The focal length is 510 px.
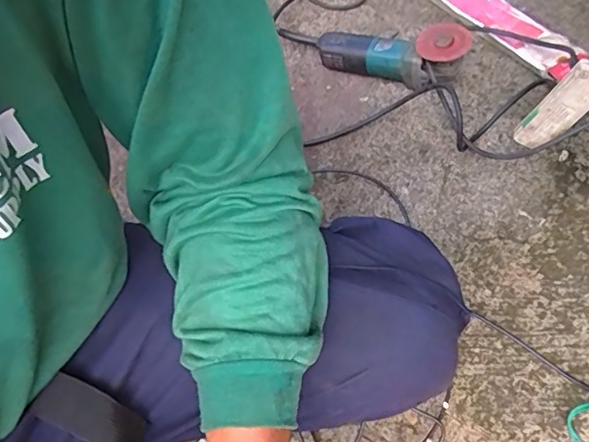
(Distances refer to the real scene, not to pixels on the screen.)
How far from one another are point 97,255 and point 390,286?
0.21 metres

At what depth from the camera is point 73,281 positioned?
34.0 cm

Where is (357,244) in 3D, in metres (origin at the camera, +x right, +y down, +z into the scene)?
(0.055, 0.020, 0.437)

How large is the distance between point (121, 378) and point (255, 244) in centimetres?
15.9

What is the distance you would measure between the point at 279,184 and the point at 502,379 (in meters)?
0.45

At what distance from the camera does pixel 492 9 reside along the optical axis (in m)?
0.88

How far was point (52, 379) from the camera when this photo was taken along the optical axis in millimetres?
375

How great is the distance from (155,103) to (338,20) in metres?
0.83

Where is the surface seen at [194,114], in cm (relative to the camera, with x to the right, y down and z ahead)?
(-5.6, -5.9, 29.1)

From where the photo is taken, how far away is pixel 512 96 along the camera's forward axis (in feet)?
2.68

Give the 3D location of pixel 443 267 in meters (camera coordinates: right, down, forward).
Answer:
(0.130, 0.040, 0.431)

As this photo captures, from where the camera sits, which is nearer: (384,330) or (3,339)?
(3,339)

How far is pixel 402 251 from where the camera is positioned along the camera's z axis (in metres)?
0.44

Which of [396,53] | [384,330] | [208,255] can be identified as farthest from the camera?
[396,53]

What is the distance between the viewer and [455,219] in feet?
2.40

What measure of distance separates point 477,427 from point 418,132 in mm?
456

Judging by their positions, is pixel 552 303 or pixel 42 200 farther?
pixel 552 303

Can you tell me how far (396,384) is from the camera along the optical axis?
38.0cm

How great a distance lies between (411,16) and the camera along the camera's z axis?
3.191 ft

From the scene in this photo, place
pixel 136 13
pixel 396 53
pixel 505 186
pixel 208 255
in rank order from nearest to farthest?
pixel 136 13, pixel 208 255, pixel 505 186, pixel 396 53

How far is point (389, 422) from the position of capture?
24.39 inches

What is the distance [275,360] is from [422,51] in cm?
62.7

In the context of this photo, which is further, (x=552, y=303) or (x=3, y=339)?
(x=552, y=303)
